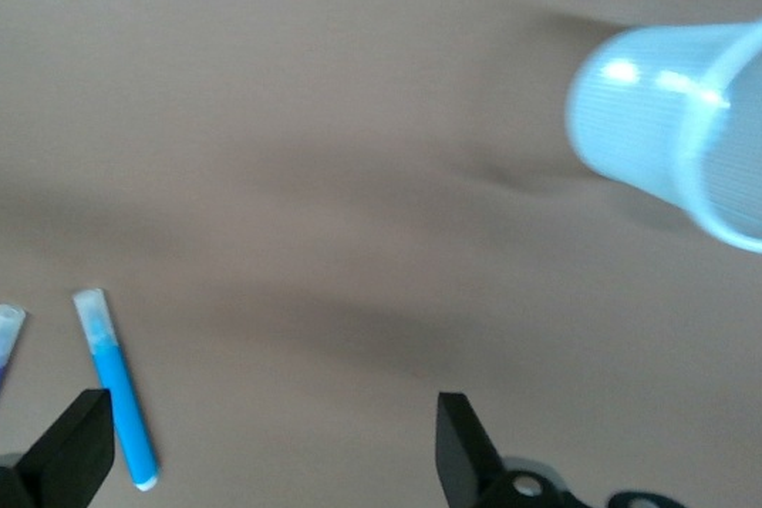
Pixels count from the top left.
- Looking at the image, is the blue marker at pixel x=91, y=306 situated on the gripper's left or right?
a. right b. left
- b.
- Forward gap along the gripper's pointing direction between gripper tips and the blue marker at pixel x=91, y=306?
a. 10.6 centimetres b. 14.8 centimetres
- b.
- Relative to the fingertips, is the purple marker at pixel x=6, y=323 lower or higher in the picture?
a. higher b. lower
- a.
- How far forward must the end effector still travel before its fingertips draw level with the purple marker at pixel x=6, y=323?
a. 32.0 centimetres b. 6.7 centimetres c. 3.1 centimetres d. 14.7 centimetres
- d.
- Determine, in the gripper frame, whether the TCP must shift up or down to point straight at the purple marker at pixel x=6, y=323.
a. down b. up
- a.
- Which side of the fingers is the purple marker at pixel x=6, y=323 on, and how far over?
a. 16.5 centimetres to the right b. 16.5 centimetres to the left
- b.
